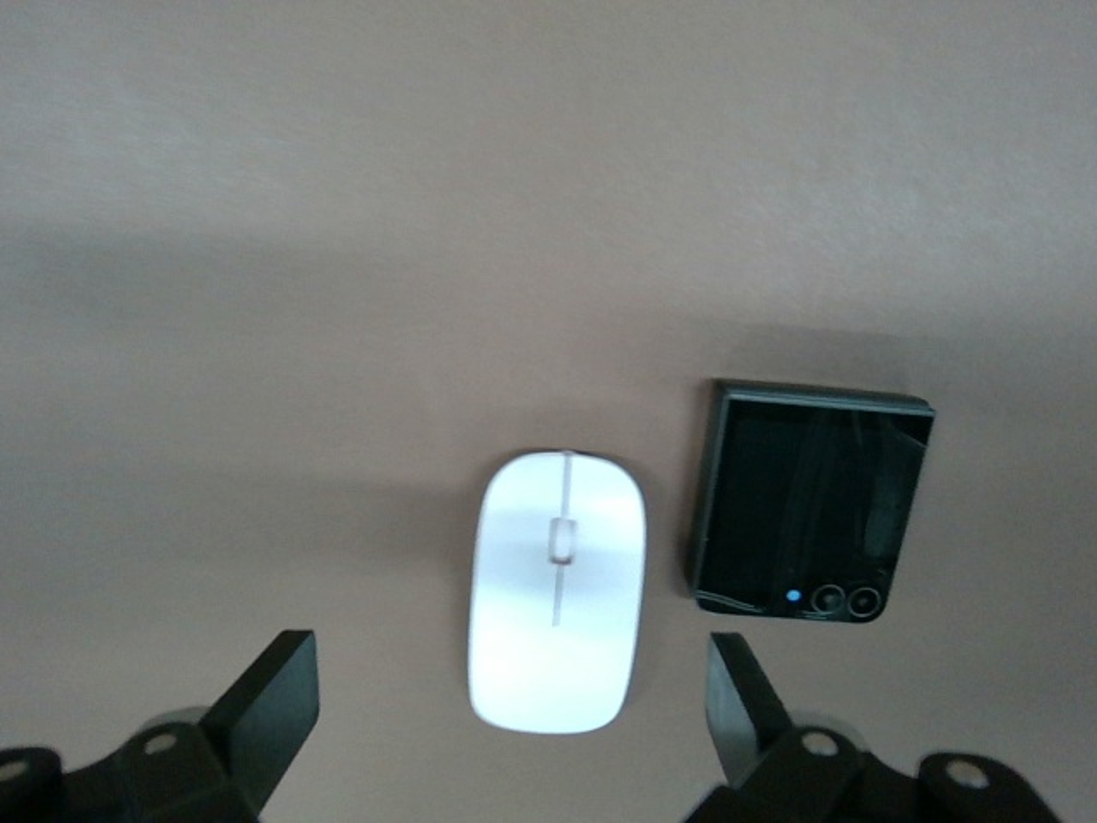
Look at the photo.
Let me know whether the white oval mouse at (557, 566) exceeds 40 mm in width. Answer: Yep
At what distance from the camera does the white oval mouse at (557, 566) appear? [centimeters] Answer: 22.0 cm
